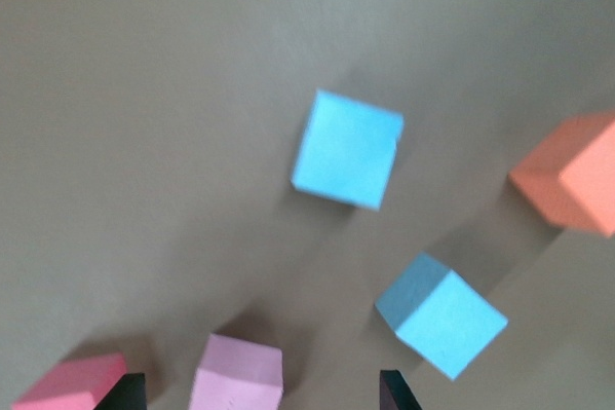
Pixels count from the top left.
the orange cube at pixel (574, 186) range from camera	26.5 centimeters
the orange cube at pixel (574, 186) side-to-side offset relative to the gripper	Right 20.4 centimeters
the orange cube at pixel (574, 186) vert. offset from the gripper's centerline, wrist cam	Up 7.9 centimeters
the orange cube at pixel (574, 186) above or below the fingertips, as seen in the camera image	Above
